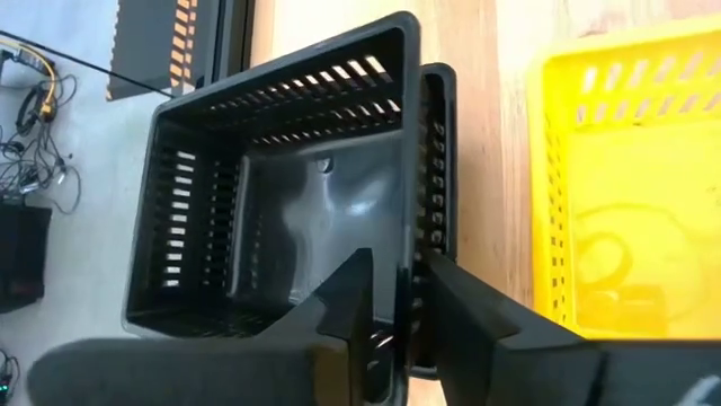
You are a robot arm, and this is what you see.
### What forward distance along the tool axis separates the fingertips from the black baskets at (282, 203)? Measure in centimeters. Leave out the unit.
8.9

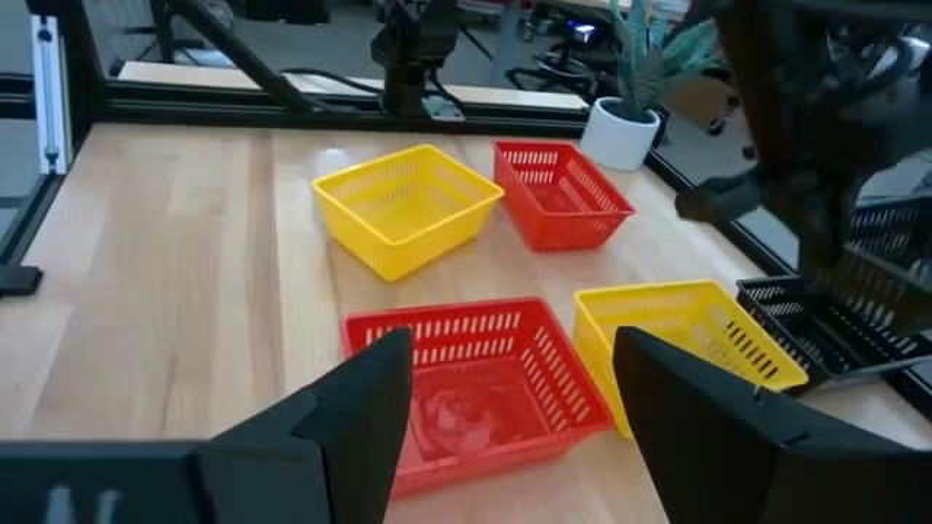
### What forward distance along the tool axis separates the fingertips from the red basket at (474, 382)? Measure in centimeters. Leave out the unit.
20.4

